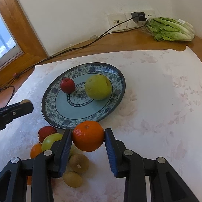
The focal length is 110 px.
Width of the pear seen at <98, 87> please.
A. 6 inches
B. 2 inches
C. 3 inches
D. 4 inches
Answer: B
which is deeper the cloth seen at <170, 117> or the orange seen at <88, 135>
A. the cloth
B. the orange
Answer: A
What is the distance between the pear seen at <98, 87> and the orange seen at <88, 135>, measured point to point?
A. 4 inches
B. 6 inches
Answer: A
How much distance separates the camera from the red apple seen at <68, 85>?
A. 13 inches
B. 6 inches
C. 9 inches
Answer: C
